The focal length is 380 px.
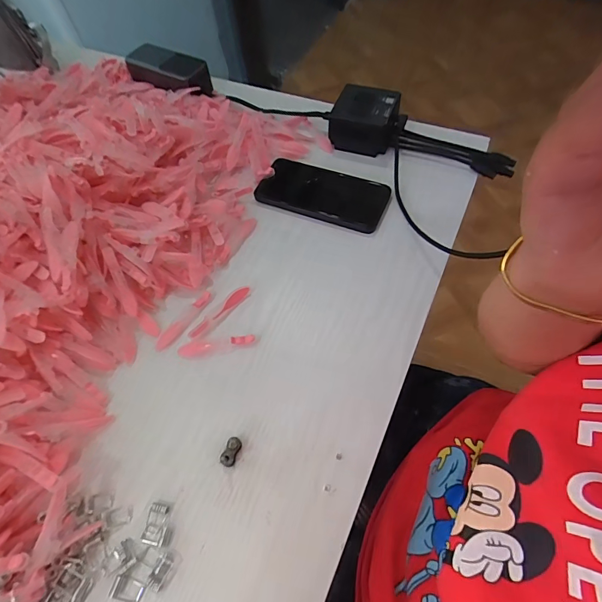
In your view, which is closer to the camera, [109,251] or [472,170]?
[109,251]

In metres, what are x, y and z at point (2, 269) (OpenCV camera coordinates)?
(-0.290, -0.031, 0.371)

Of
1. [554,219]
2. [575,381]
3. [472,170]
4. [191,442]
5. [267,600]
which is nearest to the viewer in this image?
[554,219]

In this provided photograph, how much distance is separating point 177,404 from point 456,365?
969mm

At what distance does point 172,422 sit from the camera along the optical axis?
34.9cm

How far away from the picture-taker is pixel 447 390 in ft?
1.599

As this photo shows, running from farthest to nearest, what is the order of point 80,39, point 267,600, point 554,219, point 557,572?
point 80,39 → point 267,600 → point 557,572 → point 554,219

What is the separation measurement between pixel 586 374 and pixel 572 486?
69 millimetres

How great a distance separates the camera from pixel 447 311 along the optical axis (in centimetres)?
118.6

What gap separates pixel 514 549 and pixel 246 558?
19.0 centimetres

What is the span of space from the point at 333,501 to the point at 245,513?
0.237ft

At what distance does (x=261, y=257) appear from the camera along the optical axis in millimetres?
445

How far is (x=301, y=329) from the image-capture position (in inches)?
15.12

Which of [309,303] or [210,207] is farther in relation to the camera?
[210,207]

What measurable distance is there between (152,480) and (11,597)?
0.108 m

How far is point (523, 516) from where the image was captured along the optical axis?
235mm

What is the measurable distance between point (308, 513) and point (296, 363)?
0.406ft

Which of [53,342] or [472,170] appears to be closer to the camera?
[53,342]

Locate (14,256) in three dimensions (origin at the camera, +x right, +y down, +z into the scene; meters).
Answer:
(-0.280, -0.044, 0.374)

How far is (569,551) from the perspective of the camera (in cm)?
19.9

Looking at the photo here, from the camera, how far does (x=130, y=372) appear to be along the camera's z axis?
37.8cm

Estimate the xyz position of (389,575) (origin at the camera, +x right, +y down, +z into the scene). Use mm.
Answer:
(81, 250, 348)

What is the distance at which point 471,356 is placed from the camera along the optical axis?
1.113m
